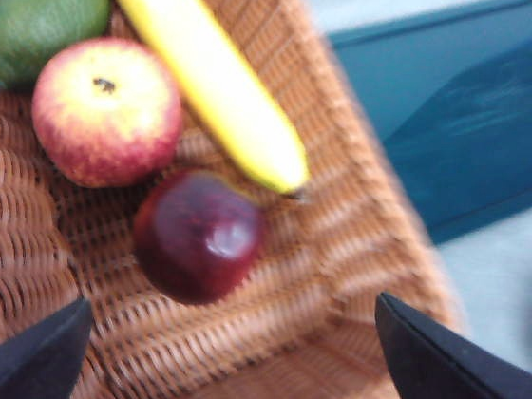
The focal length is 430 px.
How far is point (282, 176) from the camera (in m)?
0.224
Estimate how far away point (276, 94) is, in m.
0.255
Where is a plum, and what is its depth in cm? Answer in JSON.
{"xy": [198, 235], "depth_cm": 18.4}
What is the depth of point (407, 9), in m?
0.336
